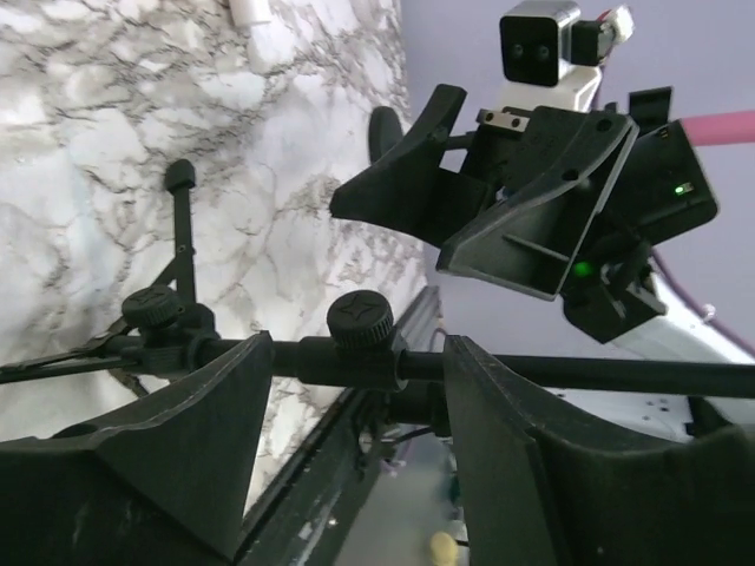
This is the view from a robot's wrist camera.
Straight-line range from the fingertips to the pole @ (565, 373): 6.4 centimetres.
